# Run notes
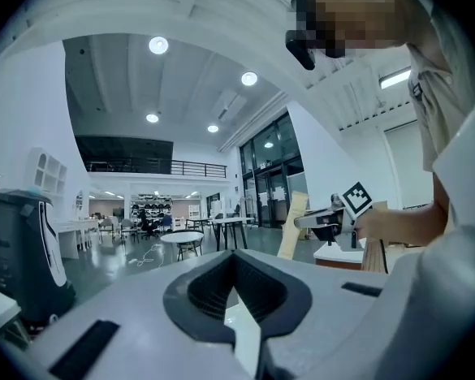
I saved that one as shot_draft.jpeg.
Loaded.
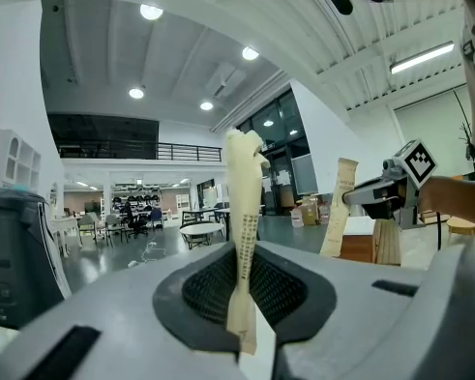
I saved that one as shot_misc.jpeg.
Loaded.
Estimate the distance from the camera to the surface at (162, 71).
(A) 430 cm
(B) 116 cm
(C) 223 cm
(A)
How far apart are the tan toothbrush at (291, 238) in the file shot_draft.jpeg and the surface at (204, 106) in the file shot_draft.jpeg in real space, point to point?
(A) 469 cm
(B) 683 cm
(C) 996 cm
(B)
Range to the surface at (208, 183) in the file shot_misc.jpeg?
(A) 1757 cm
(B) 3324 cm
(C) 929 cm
(C)
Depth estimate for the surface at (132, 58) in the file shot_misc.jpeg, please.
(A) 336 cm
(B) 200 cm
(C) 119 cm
(A)
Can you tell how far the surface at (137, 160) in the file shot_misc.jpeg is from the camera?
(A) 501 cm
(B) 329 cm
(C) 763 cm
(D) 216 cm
(A)
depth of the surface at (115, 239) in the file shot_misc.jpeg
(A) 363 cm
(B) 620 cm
(A)
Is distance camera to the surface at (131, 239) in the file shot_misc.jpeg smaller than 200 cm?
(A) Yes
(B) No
(B)
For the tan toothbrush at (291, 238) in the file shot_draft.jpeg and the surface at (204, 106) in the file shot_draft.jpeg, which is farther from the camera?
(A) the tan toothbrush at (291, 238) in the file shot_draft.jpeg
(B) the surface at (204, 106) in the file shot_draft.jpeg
(B)
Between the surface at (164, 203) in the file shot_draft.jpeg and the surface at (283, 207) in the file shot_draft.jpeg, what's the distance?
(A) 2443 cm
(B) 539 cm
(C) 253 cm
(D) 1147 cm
(B)
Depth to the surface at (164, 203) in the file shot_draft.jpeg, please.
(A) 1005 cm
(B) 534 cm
(B)
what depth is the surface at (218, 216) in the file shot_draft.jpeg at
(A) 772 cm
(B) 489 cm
(B)
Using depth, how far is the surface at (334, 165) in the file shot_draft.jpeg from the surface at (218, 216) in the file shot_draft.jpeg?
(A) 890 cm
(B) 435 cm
(B)
